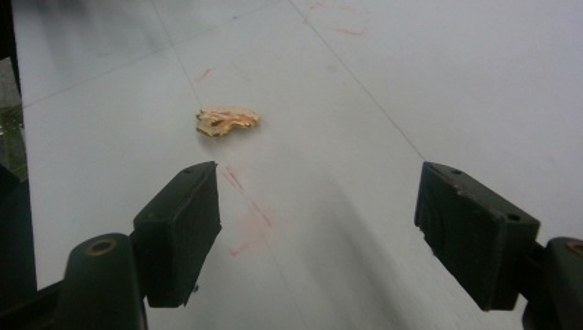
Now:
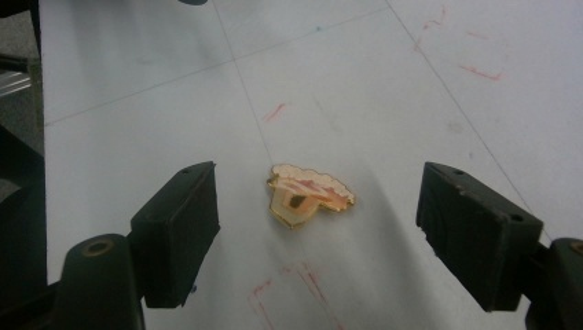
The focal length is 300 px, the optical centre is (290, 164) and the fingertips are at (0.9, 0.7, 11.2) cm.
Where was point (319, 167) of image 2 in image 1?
[236, 105]
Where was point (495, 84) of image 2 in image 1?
[360, 38]
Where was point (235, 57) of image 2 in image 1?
[173, 43]
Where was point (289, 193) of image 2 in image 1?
[211, 119]
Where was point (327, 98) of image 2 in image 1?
[242, 61]
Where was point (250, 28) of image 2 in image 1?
[184, 22]
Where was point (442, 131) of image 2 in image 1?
[323, 71]
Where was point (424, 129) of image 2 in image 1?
[311, 72]
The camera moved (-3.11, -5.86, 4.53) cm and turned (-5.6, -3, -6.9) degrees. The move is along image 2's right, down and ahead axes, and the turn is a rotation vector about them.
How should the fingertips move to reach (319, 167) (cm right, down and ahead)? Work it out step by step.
In image 1: (236, 105)
Lens distortion: small
Without the rotation = (236, 105) rotated by (5.6, 3, 6.9) degrees = (260, 69)
Disparity in y = 69 - 167 = -98 px
Pixels from centre = 69 - 164 = -95 px
Depth = (focal length * move down - pixels from centre * move ahead) / disparity = (300 * (-5.86) - (-95) * 4.53) / (-98) = (-1758 - (-430.35)) / (-98) = -1327.65 / (-98) = 13.5 cm
Right of the camera = (x - centre x) * depth / focal length = (319 - 290) * 13.5 / 300 = 1.3 cm
Down from the camera = (y - centre y) * depth / focal length = (167 - 164) * 13.5 / 300 = 0.1 cm
Offset = (right, down, depth) - fingertips = (1.3, 0.1, 13.5) - (0.9, 0.7, 11.2) = (0.4, -0.6, 2.3) cm
Would closing now pinch that exact spot? no
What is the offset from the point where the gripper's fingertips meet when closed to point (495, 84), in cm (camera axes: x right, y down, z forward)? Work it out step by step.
In image 1: (360, 38)
Lens distortion: small
Without the rotation = (360, 38) rotated by (5.6, 3, 6.9) degrees = (398, 11)
Disparity in x = 398 - 495 = -97 px
Pixels from centre = 398 - 290 = 108 px
Depth = (focal length * move right - pixels from centre * move ahead) / disparity = (300 * (-3.11) - 108 * 4.53) / (-97) = (-933 - 489.24) / (-97) = -1422.24 / (-97) = 14.7 cm
Right of the camera = (x - centre x) * depth / focal length = (495 - 290) * 14.7 / 300 = 10.0 cm
Down from the camera = (y - centre y) * depth / focal length = (84 - 164) * 14.7 / 300 = -3.9 cm
Offset = (right, down, depth) - fingertips = (10.0, -3.9, 14.7) - (0.9, 0.7, 11.2) = (9.1, -4.6, 3.5) cm
Would closing now pinch that exact spot? no
